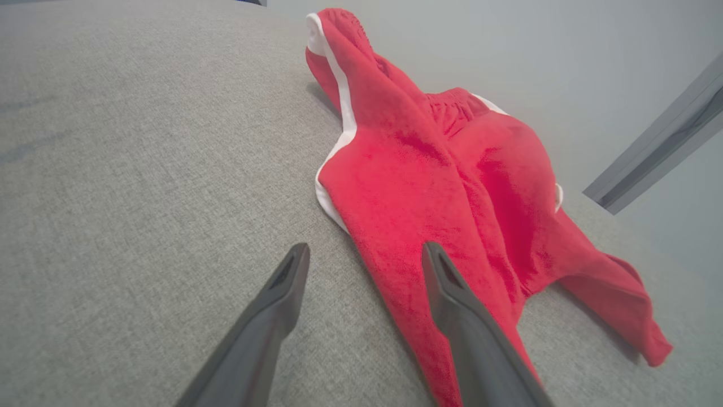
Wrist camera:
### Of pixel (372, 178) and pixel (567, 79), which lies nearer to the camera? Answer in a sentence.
Pixel (372, 178) is closer to the camera.

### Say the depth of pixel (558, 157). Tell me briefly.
Close to 0.517 m.

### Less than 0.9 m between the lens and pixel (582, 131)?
Yes.

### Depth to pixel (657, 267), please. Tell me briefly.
About 0.219 m.

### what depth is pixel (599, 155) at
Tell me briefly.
Depth: 0.476 m.

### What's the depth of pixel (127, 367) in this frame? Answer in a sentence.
It's 0.097 m away.

